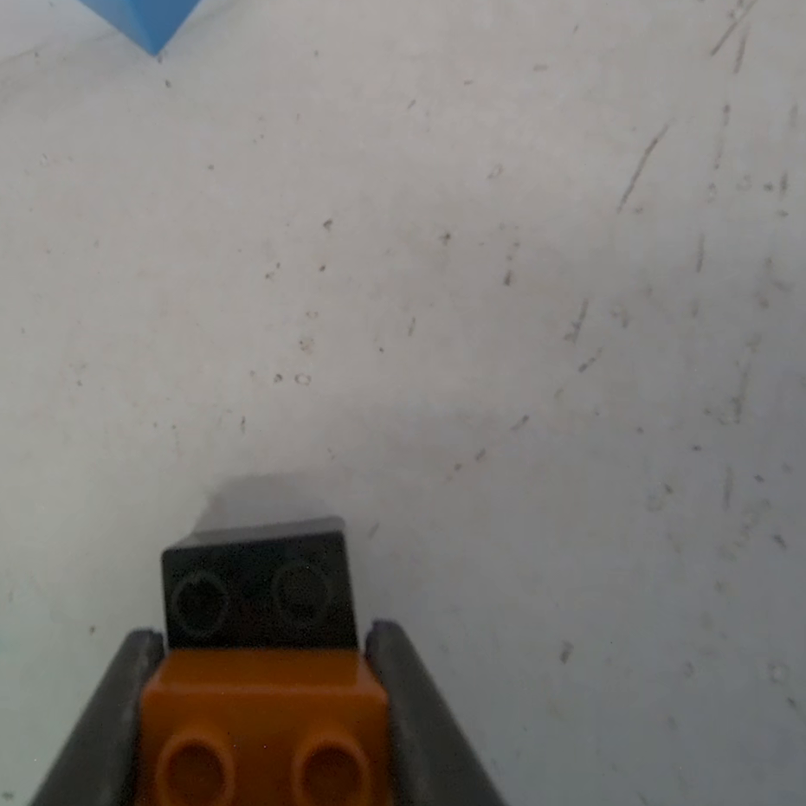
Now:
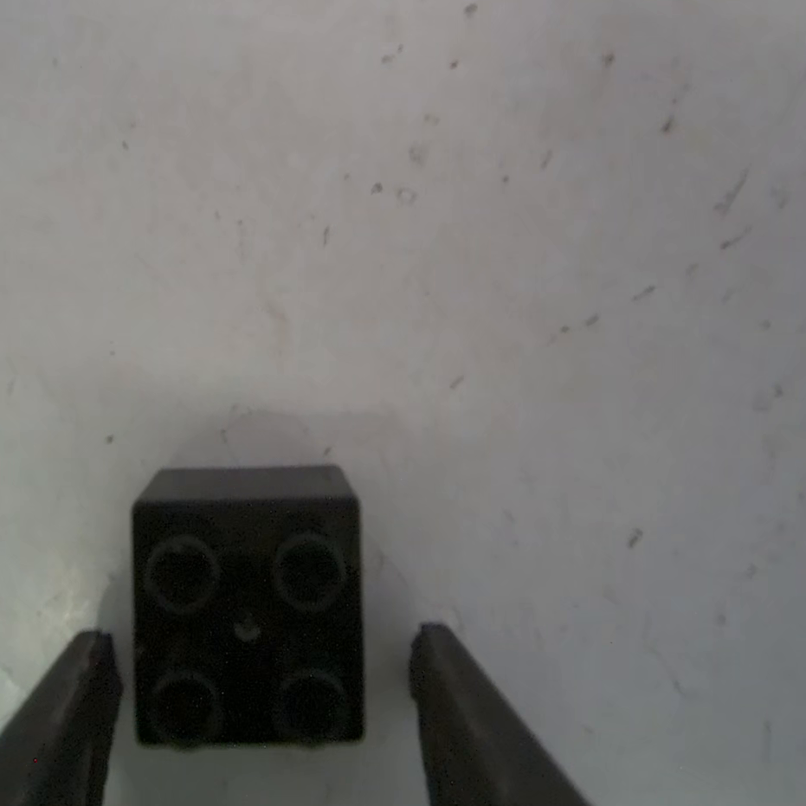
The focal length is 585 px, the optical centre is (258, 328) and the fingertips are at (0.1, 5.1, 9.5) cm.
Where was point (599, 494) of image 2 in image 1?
[523, 614]
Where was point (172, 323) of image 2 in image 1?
[130, 519]
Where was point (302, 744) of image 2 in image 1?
out of view
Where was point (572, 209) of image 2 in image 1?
[442, 363]
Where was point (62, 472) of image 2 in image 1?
[56, 665]
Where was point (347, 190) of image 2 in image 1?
[254, 384]
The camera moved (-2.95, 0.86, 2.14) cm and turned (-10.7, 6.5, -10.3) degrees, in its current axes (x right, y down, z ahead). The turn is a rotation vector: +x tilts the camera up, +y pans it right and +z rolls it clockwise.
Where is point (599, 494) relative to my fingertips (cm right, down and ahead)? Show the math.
In image 1: (523, 614)
Lens distortion: small
Corrected for the turn = (523, 614) rotated by (10.7, -6.5, 10.3) degrees = (392, 513)
Parallax in x = 392 - 599 = -207 px
Pixels from centre = 392 - 258 = 134 px
Depth = (focal length * move right - pixels from centre * move ahead) / parallax = (585 * (-2.95) - 134 * 2.14) / (-207) = (-1725.75 - 286.76) / (-207) = -2012.51 / (-207) = 9.7 cm
Right of the camera ~ 5.7 cm
Down from the camera ~ 2.6 cm
From the fingertips = (right, down, depth) - fingertips = (5.7, 2.6, 9.7) - (0.1, 5.1, 9.5) = (5.6, -2.5, 0.2) cm
If I closed now, would that point be between the fingertips? no
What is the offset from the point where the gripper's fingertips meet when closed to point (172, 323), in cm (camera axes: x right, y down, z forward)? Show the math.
In image 1: (130, 519)
Lens distortion: small
Corrected for the turn = (130, 519) rotated by (10.7, -6.5, 10.3) degrees = (42, 377)
Parallax in x = 42 - 172 = -130 px
Pixels from centre = 42 - 258 = -216 px
Depth = (focal length * move right - pixels from centre * move ahead) / parallax = (585 * (-2.95) - (-216) * 2.14) / (-130) = (-1725.75 - (-462.24)) / (-130) = -1263.51 / (-130) = 9.7 cm
Right of the camera = (x - centre x) * depth / focal length = (172 - 258) * 9.7 / 585 = -1.4 cm
Down from the camera = (y - centre y) * depth / focal length = (323 - 328) * 9.7 / 585 = -0.1 cm
From the fingertips = (right, down, depth) - fingertips = (-1.4, -0.1, 9.7) - (0.1, 5.1, 9.5) = (-1.5, -5.2, 0.2) cm
If I closed now, would that point be between the fingertips? no
